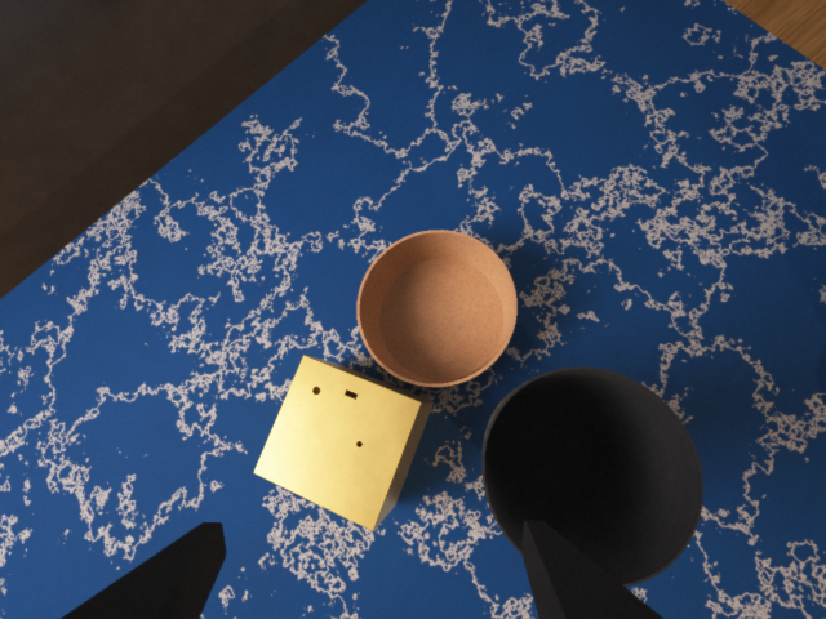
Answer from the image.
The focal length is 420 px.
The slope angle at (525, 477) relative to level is 0 deg.
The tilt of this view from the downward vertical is 15 deg.
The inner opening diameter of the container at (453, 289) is 11.9 cm.
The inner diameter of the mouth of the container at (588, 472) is 9.2 cm.
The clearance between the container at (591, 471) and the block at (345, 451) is 4.6 cm.
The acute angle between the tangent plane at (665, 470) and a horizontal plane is 89 deg.
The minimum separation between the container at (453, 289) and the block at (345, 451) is 0.9 cm.
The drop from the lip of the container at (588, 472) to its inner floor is 15.7 cm.
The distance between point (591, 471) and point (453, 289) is 18.1 cm.
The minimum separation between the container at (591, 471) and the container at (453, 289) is 2.4 cm.
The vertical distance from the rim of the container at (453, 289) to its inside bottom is 4.9 cm.
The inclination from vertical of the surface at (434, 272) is 90 deg.
